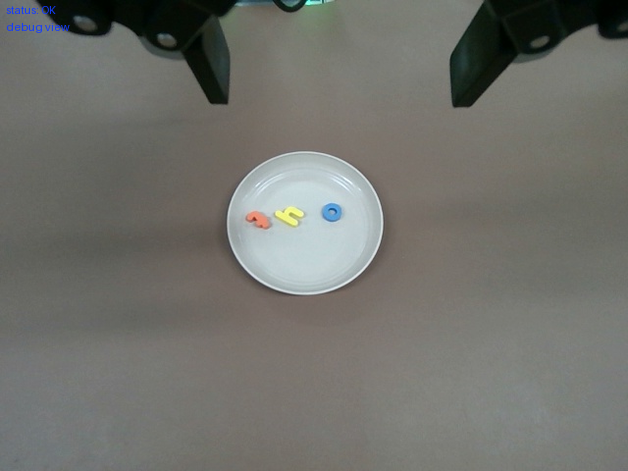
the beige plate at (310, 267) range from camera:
48.1 centimeters
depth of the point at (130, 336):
45.0 centimeters
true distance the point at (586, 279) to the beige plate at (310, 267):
36.0 centimeters
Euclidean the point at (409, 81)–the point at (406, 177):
17.6 centimeters
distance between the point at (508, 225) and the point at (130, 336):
50.8 centimeters
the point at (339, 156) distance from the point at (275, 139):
9.7 centimeters
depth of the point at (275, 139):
55.6 centimeters
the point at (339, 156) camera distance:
54.8 centimeters
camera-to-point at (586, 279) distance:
49.1 centimeters
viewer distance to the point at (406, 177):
53.9 centimeters
